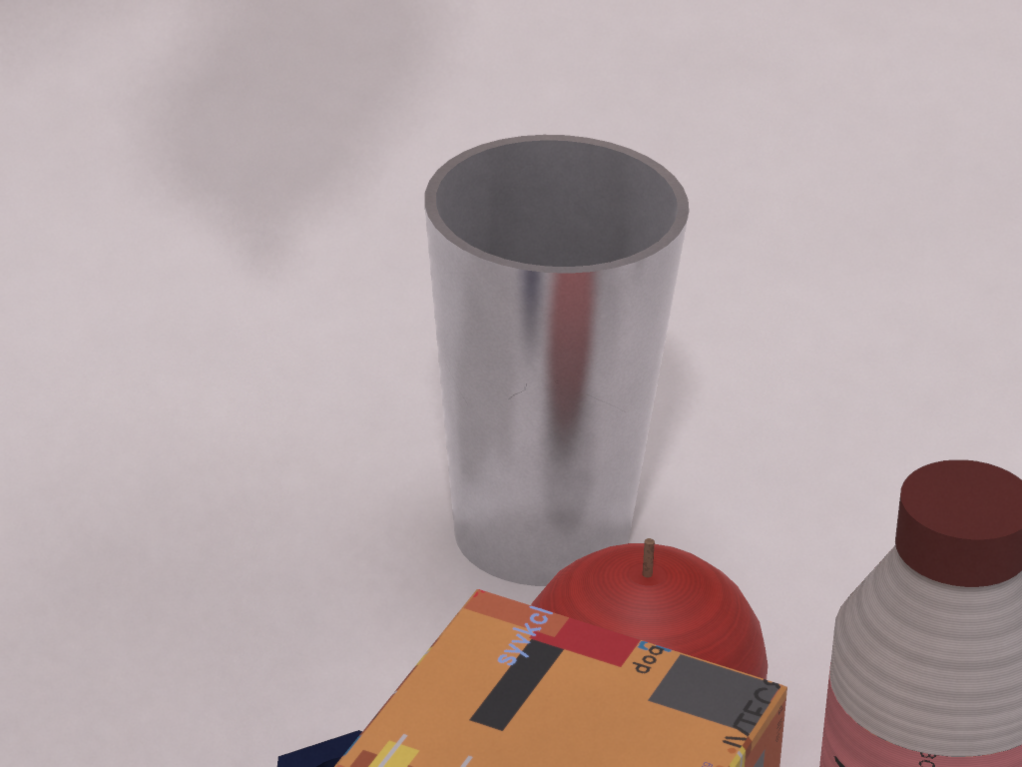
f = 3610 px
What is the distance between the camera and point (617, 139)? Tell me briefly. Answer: Approximately 117.5 centimetres.
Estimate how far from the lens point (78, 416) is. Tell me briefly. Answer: About 103.6 centimetres from the camera.
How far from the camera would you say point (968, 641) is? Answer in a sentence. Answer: I'd estimate 79.6 centimetres.
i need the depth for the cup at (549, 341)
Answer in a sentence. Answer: I'd estimate 92.2 centimetres.
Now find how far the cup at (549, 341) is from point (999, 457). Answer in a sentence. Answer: I get 17.4 centimetres.
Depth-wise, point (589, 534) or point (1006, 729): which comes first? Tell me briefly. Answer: Point (1006, 729), by the look of it.
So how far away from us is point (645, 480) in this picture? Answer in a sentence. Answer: The depth is 101.9 centimetres.
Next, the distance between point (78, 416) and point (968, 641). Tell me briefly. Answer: Somewhere around 33.2 centimetres.
